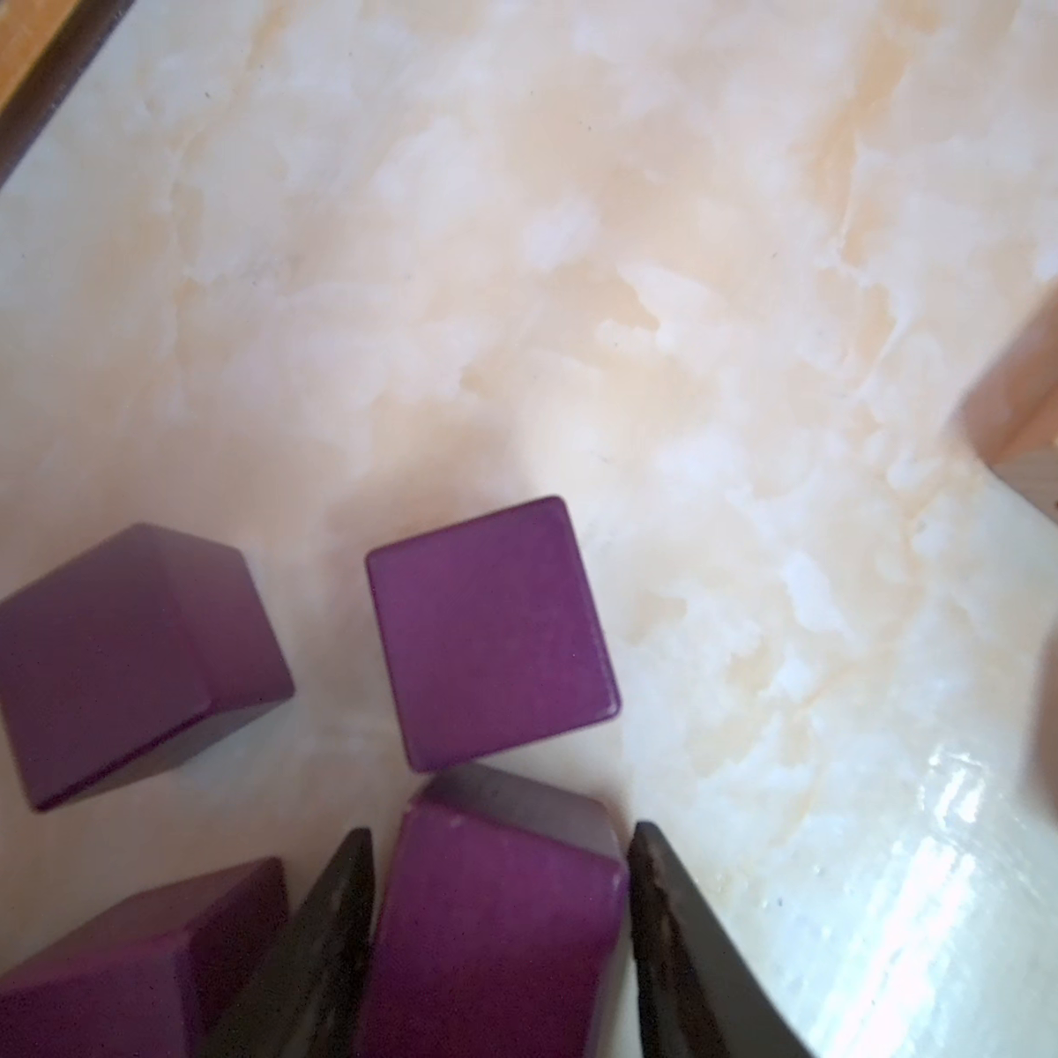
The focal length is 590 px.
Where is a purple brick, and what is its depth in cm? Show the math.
Pixel: (501, 674)
Edges: (387, 664), (594, 603)
Apparent size = √((594 − 387)² + (664 − 603)²) = 216 px
True size ≈ 2.9 cm
Depth = focal length × true size / apparent size = 590 × 2.9 / 216 = 7.9 cm
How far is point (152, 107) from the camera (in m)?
0.14
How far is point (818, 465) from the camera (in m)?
0.11
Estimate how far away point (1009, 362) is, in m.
0.11
